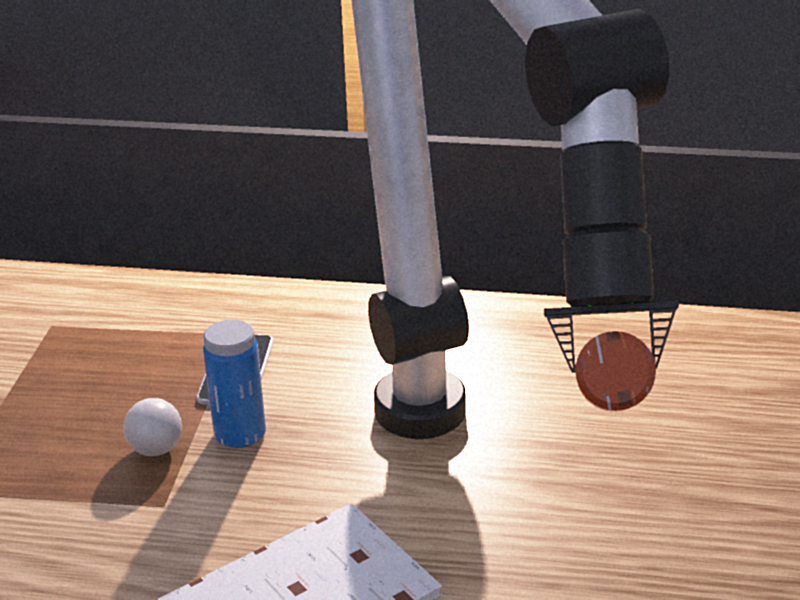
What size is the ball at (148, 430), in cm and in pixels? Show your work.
Physical span ≈ 6.5 cm
Edges: (132, 447), (173, 406)
Apparent span = √((173 − 132)² + (447 − 406)²) = 58 px
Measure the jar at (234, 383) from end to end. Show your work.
Physical span ≈ 15.2 cm
Edges: (227, 320), (241, 447)
Apparent span = √((241 − 227)² + (447 − 320)²) = 128 px
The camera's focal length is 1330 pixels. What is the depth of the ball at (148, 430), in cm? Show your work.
Depth = focal length × physical span / apparent span = 1330 × 6.5 / 58 = 149.1 cm
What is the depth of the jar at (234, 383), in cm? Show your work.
Depth = focal length × physical span / apparent span = 1330 × 15.2 / 128 = 157.9 cm
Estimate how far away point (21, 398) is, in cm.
165.2
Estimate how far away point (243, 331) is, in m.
1.501
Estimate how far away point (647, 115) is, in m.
4.219
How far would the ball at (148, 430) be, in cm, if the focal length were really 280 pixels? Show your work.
Depth = focal length × physical span / apparent span = 280 × 6.5 / 58 = 31.4 cm
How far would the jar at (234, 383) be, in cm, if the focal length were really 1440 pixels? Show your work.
Depth = focal length × physical span / apparent span = 1440 × 15.2 / 128 = 171.0 cm
